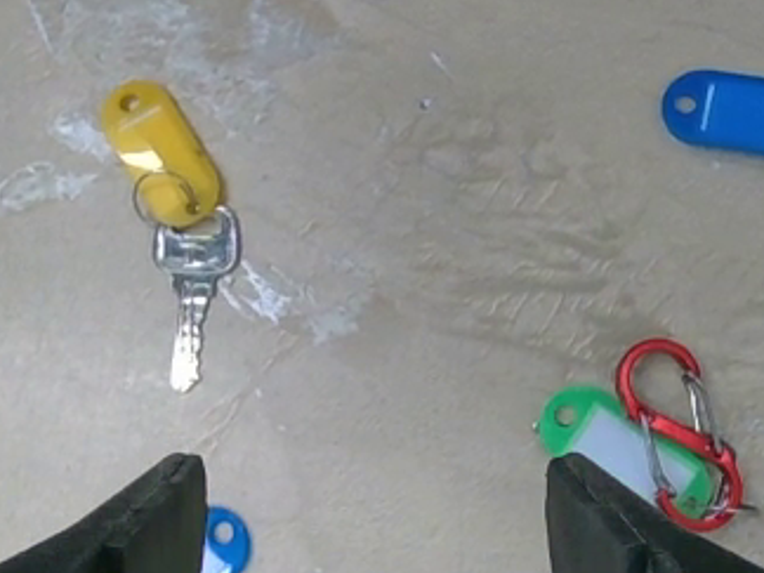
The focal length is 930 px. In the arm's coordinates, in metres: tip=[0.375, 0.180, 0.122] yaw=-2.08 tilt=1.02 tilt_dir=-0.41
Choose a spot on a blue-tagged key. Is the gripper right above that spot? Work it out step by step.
Blue-tagged key: at (713, 109)
Spot straight below the gripper: (441, 480)
Offset right in the picture ~ 0.075 m
Offset up in the picture ~ 0.097 m
Picture right, in the arm's axes = (cos(yaw), sin(yaw)) = (cos(-2.08), sin(-2.08)) = (-0.487, -0.873)
Picture up, in the arm's axes = (-sin(yaw), cos(yaw)) = (0.873, -0.487)
Move = offset right * picture right + offset up * picture up = 0.075 * (-0.487, -0.873) + 0.097 * (0.873, -0.487) = (0.048, -0.113) m
Target = tip + move = (0.375, 0.180) + (0.048, -0.113) = (0.423, 0.067) m
Distance to move = sqrt(0.048**2 + (-0.113)**2) = 0.123 m
Lined up (within 0.02 m)? 0.123 >= 0.02, so no
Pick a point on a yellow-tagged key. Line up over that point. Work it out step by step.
Yellow-tagged key: at (173, 175)
Spot straight below the gripper: (441, 480)
Offset right in the picture ~ -0.074 m
Offset up in the picture ~ 0.087 m
Picture right, in the arm's axes = (cos(yaw), sin(yaw)) = (cos(-2.08), sin(-2.08)) = (-0.487, -0.873)
Picture up, in the arm's axes = (-sin(yaw), cos(yaw)) = (0.873, -0.487)
Move = offset right * picture right + offset up * picture up = -0.074 * (-0.487, -0.873) + 0.087 * (0.873, -0.487) = (0.112, 0.022) m
Target = tip + move = (0.375, 0.180) + (0.112, 0.022) = (0.487, 0.202) m
Distance to move = sqrt(0.112**2 + 0.022**2) = 0.114 m
Already lined up (within 0.02 m)? 0.114 >= 0.02, so no
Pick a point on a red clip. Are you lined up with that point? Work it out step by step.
Red clip: at (699, 439)
Spot straight below the gripper: (441, 480)
Offset right in the picture ~ 0.068 m
Offset up in the picture ~ 0.010 m
Picture right, in the arm's axes = (cos(yaw), sin(yaw)) = (cos(-2.08), sin(-2.08)) = (-0.487, -0.873)
Picture up, in the arm's axes = (-sin(yaw), cos(yaw)) = (0.873, -0.487)
Move = offset right * picture right + offset up * picture up = 0.068 * (-0.487, -0.873) + 0.010 * (0.873, -0.487) = (-0.024, -0.064) m
Target = tip + move = (0.375, 0.180) + (-0.024, -0.064) = (0.351, 0.116) m
Distance to move = sqrt((-0.024)**2 + (-0.064)**2) = 0.068 m
Lined up (within 0.02 m)? 0.068 >= 0.02, so no
